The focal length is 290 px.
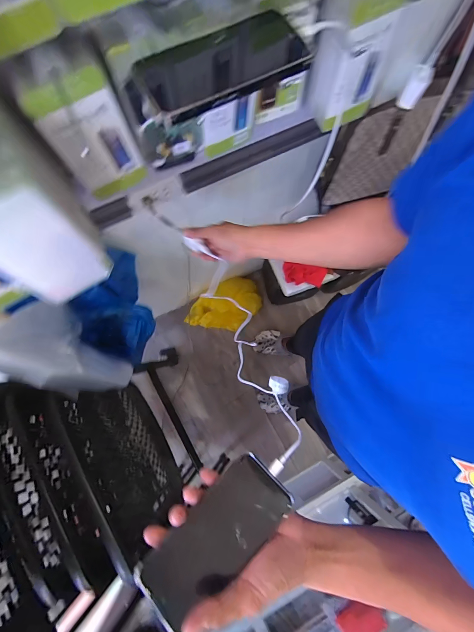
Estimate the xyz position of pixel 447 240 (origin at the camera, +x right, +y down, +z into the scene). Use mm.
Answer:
(130, -47, 178)

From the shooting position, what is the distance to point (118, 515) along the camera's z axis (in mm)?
635

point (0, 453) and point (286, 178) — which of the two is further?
point (286, 178)

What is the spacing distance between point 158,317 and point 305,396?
29.51 inches

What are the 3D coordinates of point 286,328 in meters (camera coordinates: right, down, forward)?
(0.248, 0.061, 1.452)

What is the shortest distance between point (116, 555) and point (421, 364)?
62.4 cm

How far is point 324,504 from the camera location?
3.154ft

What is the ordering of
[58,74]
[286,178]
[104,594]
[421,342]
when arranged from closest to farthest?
[421,342]
[58,74]
[104,594]
[286,178]

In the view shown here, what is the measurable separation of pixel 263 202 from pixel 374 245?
543mm

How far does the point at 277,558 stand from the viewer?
292 mm

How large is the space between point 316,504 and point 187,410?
0.648 metres

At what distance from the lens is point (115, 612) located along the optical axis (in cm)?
52.4

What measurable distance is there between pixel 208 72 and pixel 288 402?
1160mm

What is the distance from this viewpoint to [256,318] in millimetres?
1432

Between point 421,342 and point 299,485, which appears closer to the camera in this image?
point 421,342

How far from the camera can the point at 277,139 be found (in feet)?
2.046

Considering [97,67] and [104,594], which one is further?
[104,594]

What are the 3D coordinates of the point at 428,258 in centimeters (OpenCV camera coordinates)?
(12.6, -3.8, 19.0)

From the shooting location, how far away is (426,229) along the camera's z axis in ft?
0.633

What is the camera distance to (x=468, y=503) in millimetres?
164

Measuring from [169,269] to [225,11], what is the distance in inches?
30.95

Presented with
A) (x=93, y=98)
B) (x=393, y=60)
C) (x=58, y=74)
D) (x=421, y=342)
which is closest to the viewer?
(x=421, y=342)

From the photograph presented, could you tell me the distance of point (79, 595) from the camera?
0.517 meters
